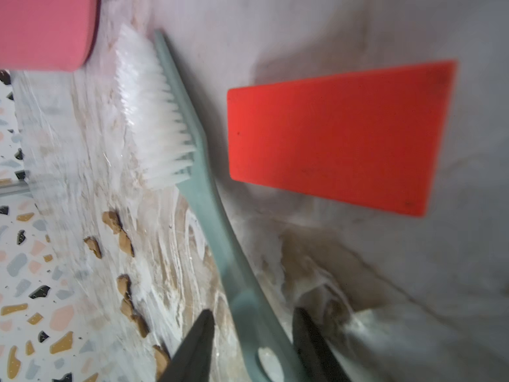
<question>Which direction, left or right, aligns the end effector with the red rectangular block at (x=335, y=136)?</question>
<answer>My answer: right.</answer>
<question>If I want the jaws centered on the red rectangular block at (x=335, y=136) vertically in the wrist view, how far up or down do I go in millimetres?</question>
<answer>It's 75 mm up.</answer>
